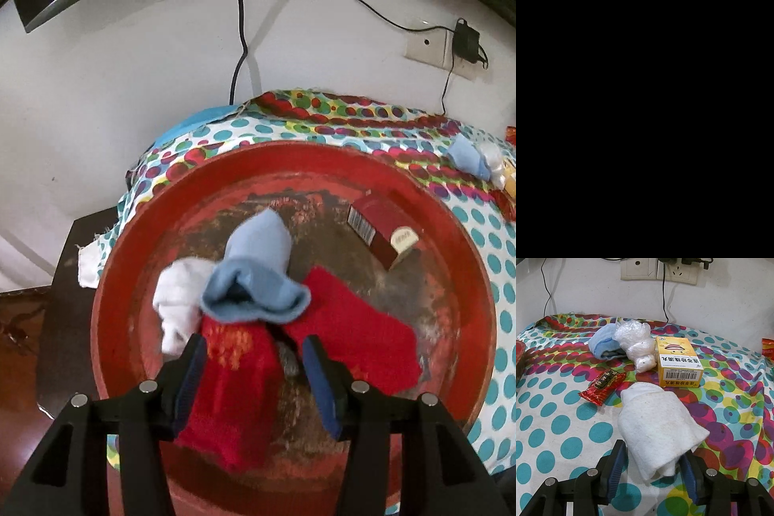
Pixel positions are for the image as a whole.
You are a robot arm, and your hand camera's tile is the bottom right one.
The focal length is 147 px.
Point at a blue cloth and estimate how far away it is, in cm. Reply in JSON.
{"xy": [602, 344], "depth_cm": 18.4}
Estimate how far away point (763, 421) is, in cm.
15.2
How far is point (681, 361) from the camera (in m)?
0.17
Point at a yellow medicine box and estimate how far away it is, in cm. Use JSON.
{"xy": [678, 362], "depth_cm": 16.4}
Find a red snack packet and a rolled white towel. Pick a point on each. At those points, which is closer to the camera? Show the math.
Red snack packet: pixel (602, 386), depth: about 15.4 cm
Rolled white towel: pixel (656, 422), depth: about 9.2 cm
Depths: 9.2 < 15.4
Closer: rolled white towel
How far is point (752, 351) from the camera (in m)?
0.27
